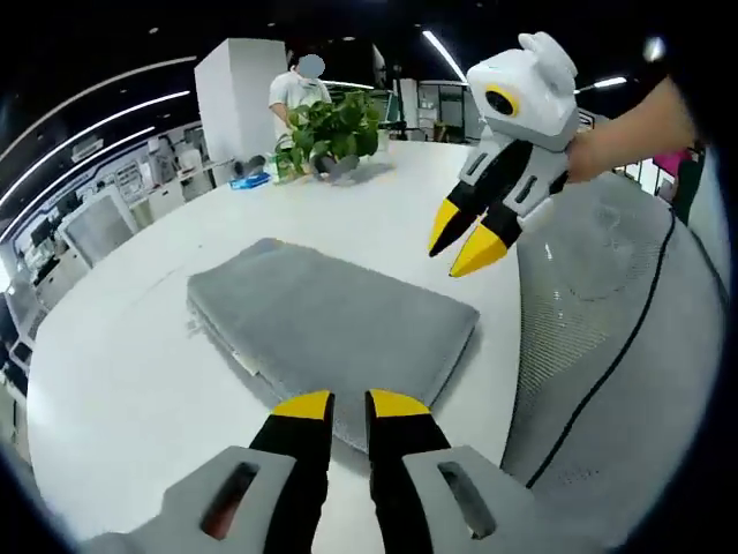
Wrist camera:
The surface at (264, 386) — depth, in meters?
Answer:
approx. 0.196 m
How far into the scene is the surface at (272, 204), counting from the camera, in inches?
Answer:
approx. 23.8 in
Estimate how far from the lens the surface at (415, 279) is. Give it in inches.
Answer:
approx. 11.9 in
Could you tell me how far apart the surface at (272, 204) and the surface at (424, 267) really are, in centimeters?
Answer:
approx. 46.5 cm
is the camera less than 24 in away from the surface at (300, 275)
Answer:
yes
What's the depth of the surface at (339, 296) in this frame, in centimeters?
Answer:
approx. 27.0 cm
